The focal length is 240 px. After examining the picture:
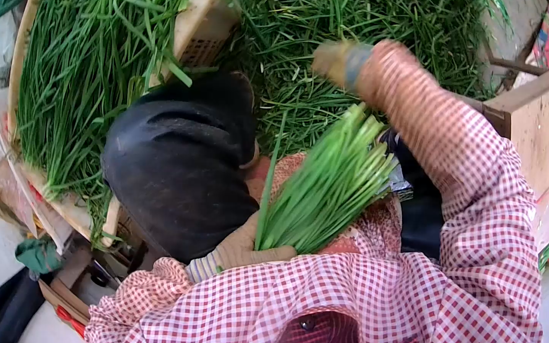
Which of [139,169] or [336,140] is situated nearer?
[139,169]

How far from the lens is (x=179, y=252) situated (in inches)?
10.46

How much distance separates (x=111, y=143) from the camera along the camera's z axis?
19.4cm

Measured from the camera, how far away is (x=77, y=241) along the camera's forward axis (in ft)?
2.60

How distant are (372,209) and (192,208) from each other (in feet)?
1.02

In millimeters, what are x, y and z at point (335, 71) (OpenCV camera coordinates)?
(82, -132, 283)

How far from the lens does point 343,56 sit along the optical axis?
0.27 metres

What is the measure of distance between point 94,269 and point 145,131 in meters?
1.11

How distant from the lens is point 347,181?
0.29m

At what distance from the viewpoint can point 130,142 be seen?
19.0 cm

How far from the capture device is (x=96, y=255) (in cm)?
82.0

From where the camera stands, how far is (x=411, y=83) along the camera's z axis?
22.2cm

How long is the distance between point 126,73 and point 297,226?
345 mm

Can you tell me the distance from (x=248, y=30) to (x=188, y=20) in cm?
34.1

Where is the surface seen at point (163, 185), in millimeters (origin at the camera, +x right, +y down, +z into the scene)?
(-109, 15, 213)

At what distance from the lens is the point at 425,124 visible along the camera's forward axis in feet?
0.70

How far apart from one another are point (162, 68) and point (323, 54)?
219 mm

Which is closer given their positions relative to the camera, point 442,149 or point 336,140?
point 442,149

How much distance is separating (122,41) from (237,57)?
0.35 metres

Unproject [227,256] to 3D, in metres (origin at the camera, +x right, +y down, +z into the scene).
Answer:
(-0.055, 0.100, 0.259)
